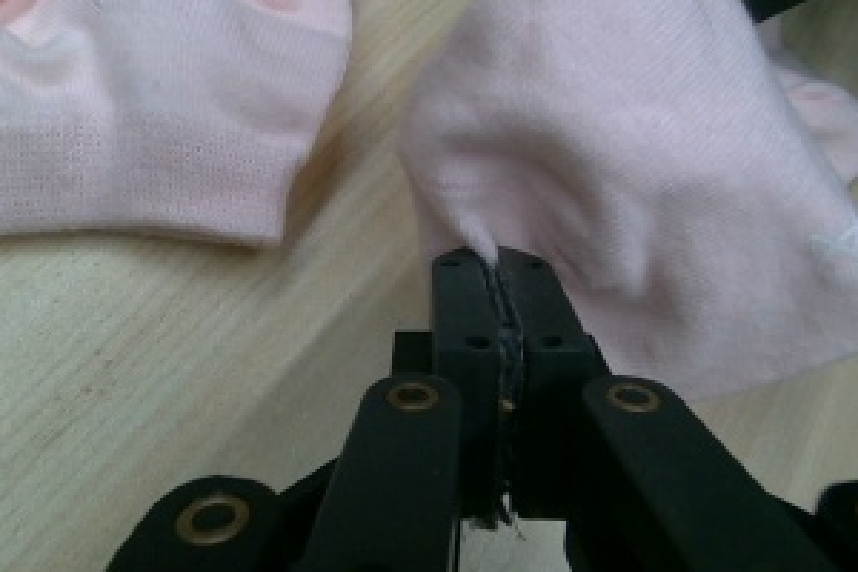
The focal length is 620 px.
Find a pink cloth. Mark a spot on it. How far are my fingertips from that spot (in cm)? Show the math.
Where the fingertips would meet: pixel (485, 310), depth ≈ 11.4 cm
Pink cloth: pixel (610, 147), depth ≈ 8.5 cm
Forward = object depth - fingertip depth = 8.5 - 11.4 = -2.9 cm
Right of the fingertips ≈ 1.5 cm
Down from the fingertips ≈ -2.4 cm
Distance = sqrt(forward^2 + right^2 + down^2) = sqrt((-2.9)^2 + 1.5^2 + (-2.4)^2) = 4.1 cm
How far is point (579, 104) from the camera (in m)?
0.09
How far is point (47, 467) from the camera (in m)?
0.10
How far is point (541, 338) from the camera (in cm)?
7.6
